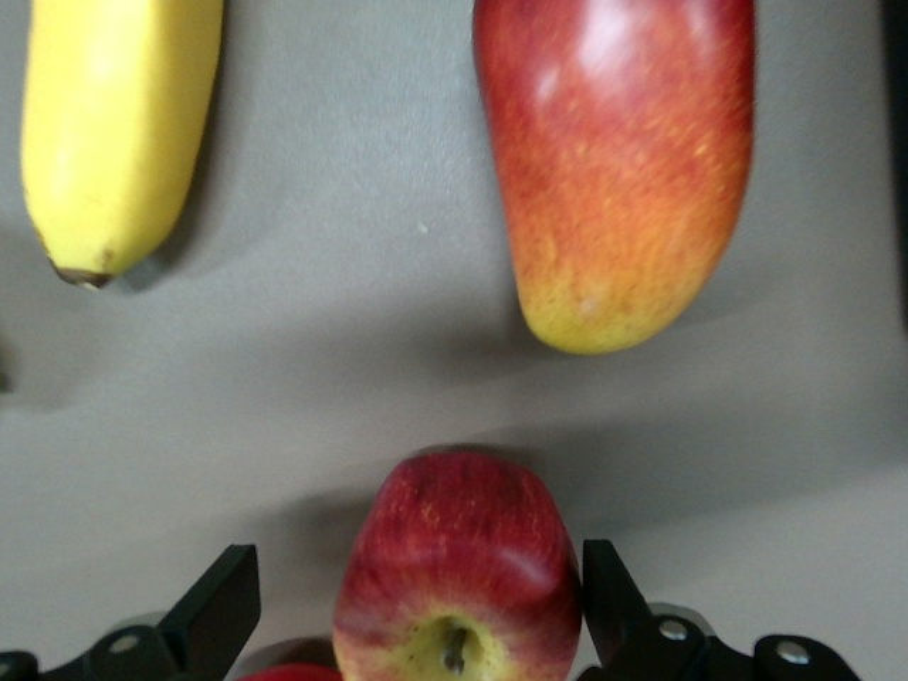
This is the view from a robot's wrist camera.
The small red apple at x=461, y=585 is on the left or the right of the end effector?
Right.
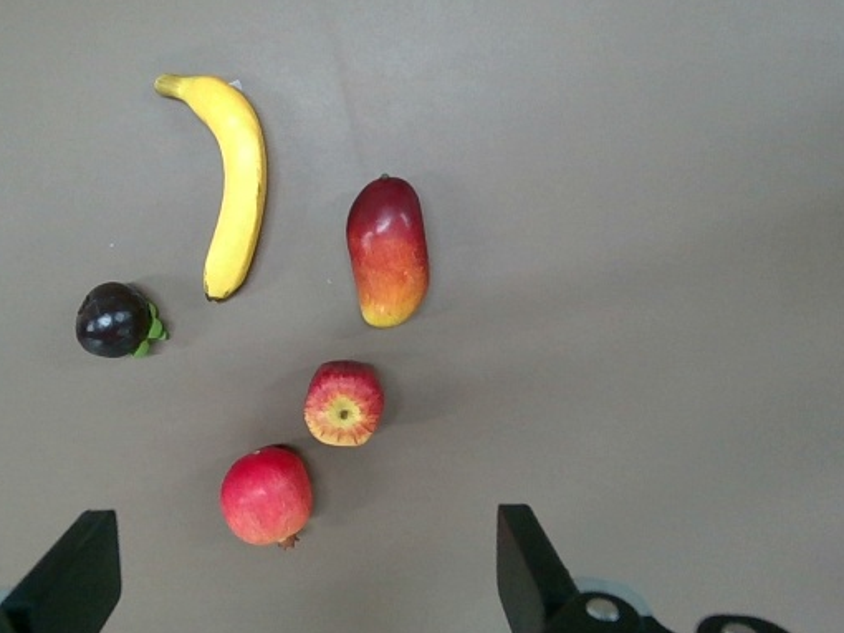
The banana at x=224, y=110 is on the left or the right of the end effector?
Left.
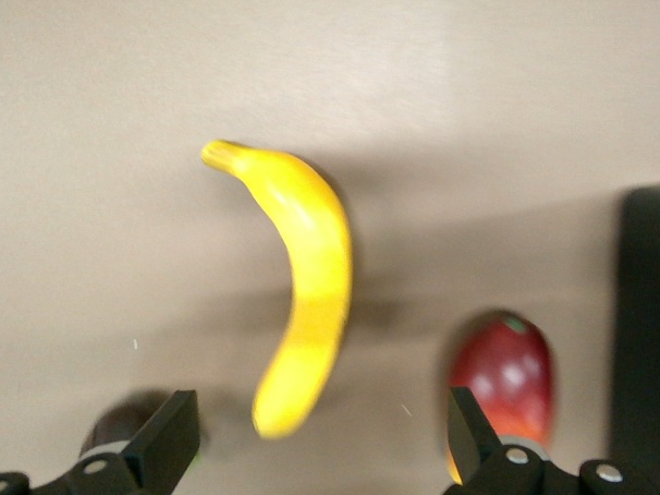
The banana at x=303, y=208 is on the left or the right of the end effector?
Left.
